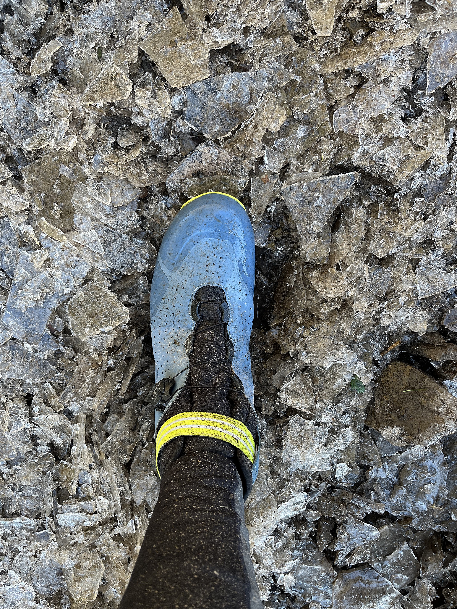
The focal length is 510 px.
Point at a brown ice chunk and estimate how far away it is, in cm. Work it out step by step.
Location: (369, 49)
Opposite edges: (320, 67), (417, 30)
Apparent size = sqrt((417 - 320)**2 + (67 - 30)**2) = 104 px
True size ~ 9.4 cm
Distance from the camera = focal length * true size / apparent size = 510 * 9.4 / 104 = 46.1 cm
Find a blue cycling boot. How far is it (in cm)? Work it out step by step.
Location: (206, 336)
Opposite edges: (204, 195), (245, 497)
Apparent size = sqrt((245 - 204)**2 + (497 - 195)**2) = 305 px
True size ~ 31.2 cm
Distance from the camera = focal length * true size / apparent size = 510 * 31.2 / 305 = 52.2 cm
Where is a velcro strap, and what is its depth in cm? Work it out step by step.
Location: (206, 431)
Opposite edges: (160, 429), (251, 435)
Apparent size = sqrt((251 - 160)**2 + (435 - 429)**2) = 91 px
True size ~ 8.1 cm
Distance from the camera = focal length * true size / apparent size = 510 * 8.1 / 91 = 45.4 cm
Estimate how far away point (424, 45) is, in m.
0.456
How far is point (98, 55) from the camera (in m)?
0.466
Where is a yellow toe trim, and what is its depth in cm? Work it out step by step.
Location: (214, 193)
Opposite edges: (186, 201), (240, 201)
Apparent size = 240 - 186 = 54 px
True size ~ 5.6 cm
Distance from the camera = focal length * true size / apparent size = 510 * 5.6 / 54 = 52.9 cm
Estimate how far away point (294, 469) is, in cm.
57.0
